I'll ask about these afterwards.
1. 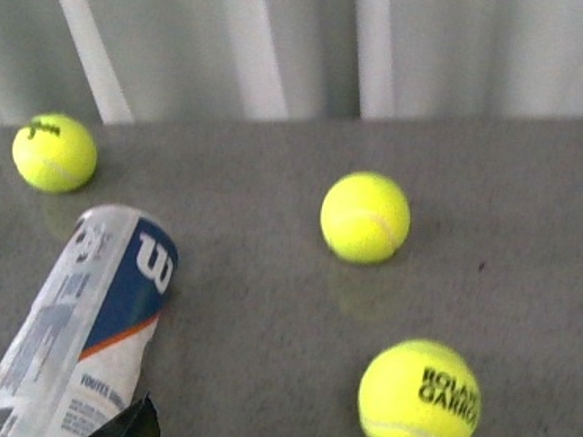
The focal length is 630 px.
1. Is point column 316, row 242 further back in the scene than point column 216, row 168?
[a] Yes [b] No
[b] No
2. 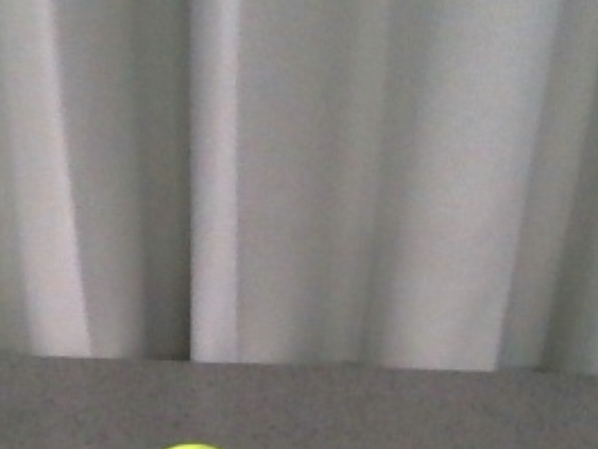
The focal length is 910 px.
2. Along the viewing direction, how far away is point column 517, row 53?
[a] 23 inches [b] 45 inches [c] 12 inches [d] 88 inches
[a] 23 inches
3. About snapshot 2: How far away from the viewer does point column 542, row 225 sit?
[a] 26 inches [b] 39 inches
[a] 26 inches
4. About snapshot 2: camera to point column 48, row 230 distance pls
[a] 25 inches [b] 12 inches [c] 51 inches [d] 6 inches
[a] 25 inches
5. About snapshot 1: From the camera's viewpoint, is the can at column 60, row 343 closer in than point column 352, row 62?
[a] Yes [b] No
[a] Yes
